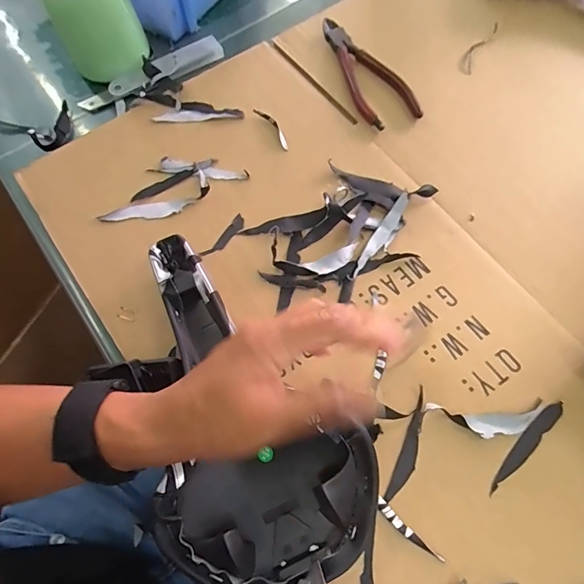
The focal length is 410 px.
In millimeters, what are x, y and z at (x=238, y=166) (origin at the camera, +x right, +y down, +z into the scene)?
(-50, -115, 395)

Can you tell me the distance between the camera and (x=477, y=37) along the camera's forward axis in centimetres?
45.2

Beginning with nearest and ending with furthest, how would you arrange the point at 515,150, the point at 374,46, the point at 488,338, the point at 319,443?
1. the point at 319,443
2. the point at 488,338
3. the point at 515,150
4. the point at 374,46

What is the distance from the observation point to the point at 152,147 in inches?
15.99

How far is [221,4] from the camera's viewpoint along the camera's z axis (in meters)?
0.523

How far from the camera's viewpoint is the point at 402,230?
1.174 ft

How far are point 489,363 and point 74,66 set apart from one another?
0.526 m

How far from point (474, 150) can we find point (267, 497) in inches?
13.93

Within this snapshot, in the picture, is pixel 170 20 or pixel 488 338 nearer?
pixel 488 338

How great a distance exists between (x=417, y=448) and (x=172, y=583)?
0.285 meters

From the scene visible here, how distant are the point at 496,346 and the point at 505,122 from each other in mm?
228

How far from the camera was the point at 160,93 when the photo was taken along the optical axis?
446 millimetres

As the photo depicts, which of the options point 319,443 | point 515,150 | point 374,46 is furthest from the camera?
point 374,46

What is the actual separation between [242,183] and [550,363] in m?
0.299

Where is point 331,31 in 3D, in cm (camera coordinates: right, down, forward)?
(4.3, -27.1, 45.8)

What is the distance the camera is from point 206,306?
0.317 metres

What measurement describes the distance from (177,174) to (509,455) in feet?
1.190

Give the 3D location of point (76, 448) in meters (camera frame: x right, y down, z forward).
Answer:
(-0.114, 0.084, 0.212)

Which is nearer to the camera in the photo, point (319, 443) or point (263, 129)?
point (319, 443)

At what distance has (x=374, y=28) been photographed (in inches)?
18.14

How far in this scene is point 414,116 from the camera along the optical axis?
1.348 ft

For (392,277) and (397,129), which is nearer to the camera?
(392,277)

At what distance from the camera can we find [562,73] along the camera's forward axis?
430mm
